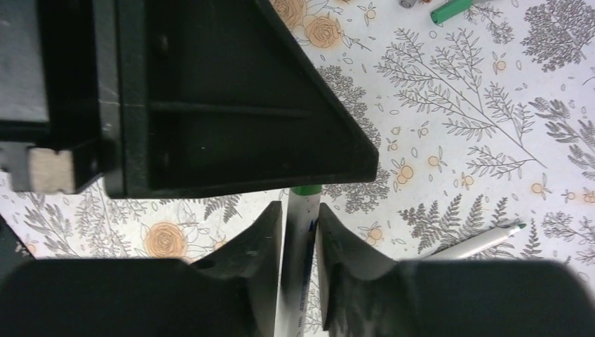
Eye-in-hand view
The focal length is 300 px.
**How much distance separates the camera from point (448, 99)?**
25.6 centimetres.

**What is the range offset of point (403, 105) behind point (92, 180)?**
19.1 centimetres.

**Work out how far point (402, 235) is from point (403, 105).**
11.2 centimetres.

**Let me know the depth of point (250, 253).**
8.4 centimetres.

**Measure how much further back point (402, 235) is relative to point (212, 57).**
17.9 centimetres.

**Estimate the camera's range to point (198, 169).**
8.9 centimetres.

